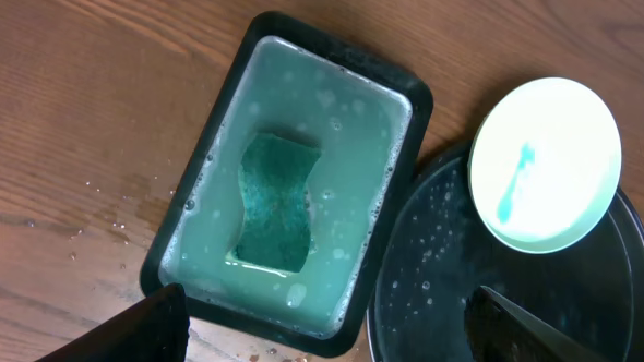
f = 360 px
Does the spot at pixel (134, 353) fall at a range of less than 4 cm from the camera?
no
Roughly how far is the spot at pixel (513, 11) from the spot at pixel (261, 47) in the actual scene?
31.5 cm
I'm checking: the spot at pixel (175, 352) further than 6 cm from the camera?
yes
